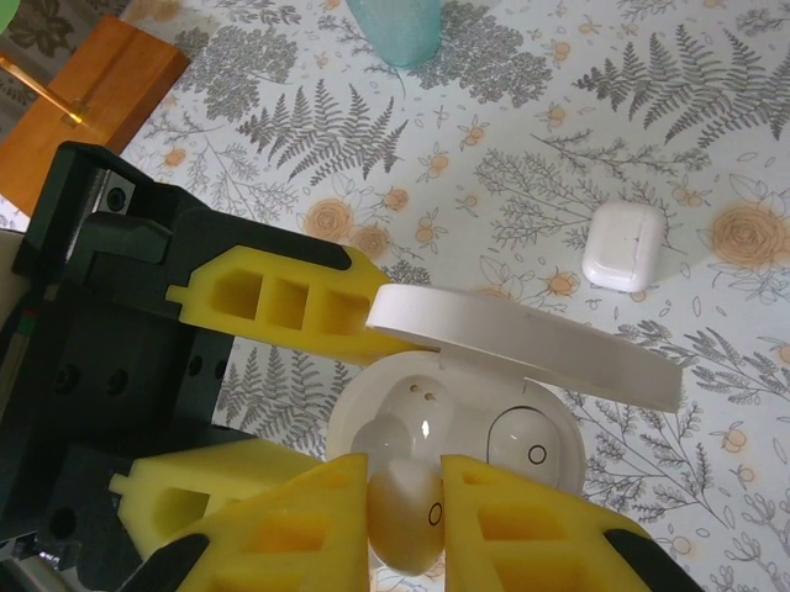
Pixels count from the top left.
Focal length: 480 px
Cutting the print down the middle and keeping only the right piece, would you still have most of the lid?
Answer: Yes
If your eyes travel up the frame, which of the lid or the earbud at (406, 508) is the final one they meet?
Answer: The lid
